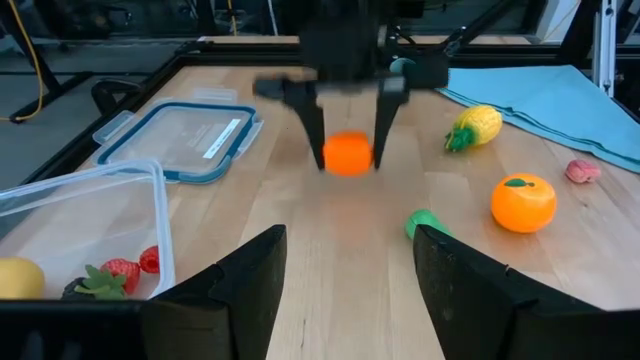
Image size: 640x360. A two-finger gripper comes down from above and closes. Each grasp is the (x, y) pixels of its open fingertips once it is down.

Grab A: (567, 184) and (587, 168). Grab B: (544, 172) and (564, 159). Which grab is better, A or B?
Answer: A

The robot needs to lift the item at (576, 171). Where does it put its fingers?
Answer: [[563, 155], [600, 197]]

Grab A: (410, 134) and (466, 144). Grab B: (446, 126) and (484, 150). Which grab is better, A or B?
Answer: B

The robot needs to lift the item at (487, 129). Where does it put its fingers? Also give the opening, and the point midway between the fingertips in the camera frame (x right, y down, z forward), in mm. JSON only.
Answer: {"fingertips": [[451, 125], [491, 148]], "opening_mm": 62, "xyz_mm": [184, -59, 403]}

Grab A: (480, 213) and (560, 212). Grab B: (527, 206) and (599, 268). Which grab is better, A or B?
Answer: A

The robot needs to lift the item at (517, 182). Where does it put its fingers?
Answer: [[480, 193], [562, 229]]

